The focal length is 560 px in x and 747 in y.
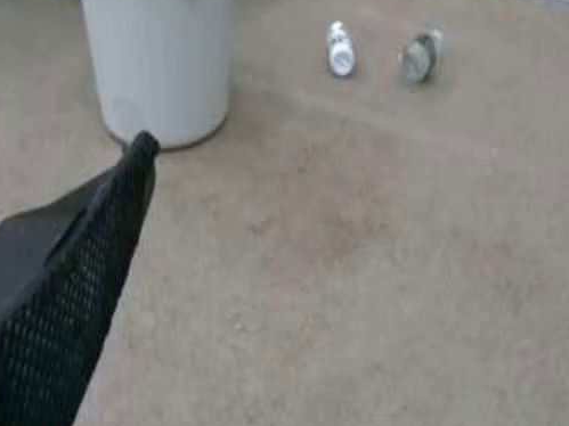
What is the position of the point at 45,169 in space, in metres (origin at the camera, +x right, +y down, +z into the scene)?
(-0.340, -0.048, 0.847)

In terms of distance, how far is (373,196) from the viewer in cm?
79.7

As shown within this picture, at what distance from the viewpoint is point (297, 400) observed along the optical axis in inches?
21.58

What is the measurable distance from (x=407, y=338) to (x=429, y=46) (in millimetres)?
600

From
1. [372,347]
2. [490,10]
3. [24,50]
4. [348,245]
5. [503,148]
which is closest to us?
[372,347]

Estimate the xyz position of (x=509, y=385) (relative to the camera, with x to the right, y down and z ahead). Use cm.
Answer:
(23.0, 13.4, 55.5)

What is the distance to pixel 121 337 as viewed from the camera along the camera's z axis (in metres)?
0.612

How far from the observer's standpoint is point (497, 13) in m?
1.393

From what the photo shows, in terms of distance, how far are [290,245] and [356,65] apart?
498mm

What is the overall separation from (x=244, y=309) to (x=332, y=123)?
1.264 feet

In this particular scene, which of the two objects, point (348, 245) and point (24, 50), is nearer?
point (348, 245)

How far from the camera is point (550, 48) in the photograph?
4.039 ft

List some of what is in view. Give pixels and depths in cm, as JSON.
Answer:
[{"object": "trash bin", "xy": [159, 40], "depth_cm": 79.6}]

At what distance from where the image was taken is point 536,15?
4.560 feet

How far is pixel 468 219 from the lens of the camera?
2.480 ft

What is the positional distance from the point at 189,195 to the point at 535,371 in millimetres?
477

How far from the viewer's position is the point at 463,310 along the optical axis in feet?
2.072

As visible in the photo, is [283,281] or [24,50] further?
[24,50]
